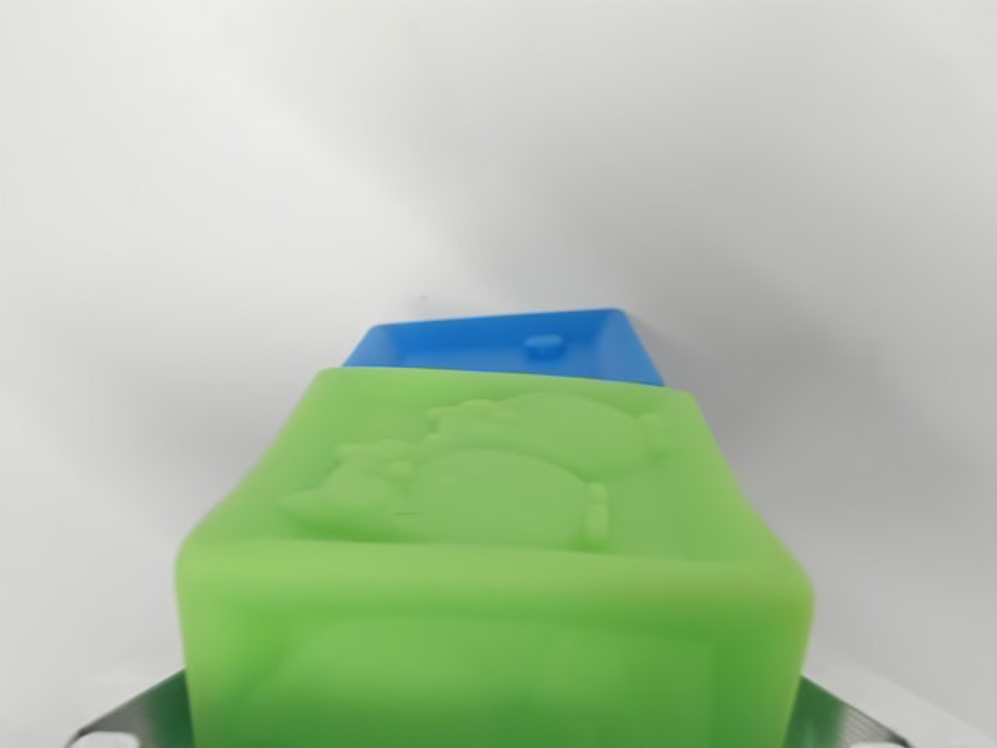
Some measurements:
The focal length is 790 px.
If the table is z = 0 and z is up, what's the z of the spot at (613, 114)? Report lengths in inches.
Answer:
0.0
